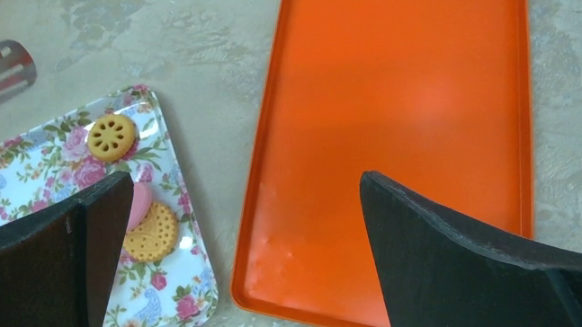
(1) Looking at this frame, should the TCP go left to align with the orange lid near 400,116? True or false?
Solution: False
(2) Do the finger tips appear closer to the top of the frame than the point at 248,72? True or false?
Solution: False
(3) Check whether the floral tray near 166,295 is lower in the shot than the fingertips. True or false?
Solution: True
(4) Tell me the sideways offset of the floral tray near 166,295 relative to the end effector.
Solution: Left 63mm
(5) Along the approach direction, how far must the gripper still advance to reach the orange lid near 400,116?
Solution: 129mm
